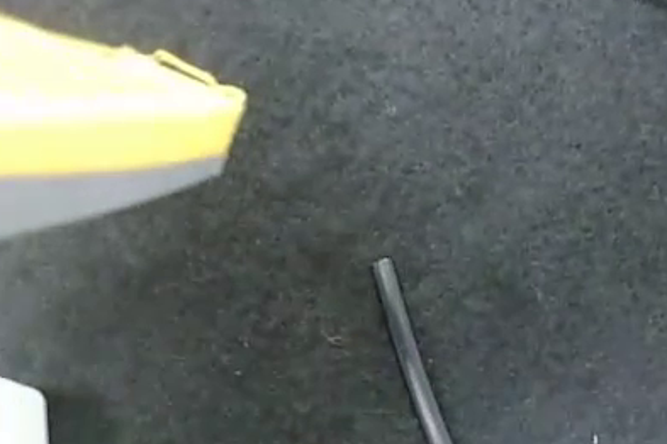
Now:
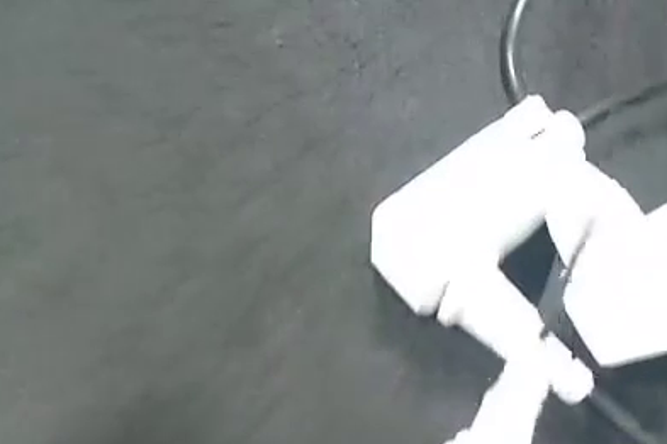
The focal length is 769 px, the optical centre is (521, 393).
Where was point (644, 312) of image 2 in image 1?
out of view
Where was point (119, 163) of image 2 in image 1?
out of view
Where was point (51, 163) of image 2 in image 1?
out of view
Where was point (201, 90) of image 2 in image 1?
out of view
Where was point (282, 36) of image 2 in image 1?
out of view
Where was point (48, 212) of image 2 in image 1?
out of view
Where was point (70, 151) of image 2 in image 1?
out of view
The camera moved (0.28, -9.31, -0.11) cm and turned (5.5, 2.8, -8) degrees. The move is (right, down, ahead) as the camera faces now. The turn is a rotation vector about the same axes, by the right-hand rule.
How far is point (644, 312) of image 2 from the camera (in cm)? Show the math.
In image 1: out of view, so can't triangulate
Depth ~ 17.1 cm
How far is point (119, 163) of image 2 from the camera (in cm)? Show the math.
In image 1: out of view, so can't triangulate
Depth ~ 18.8 cm
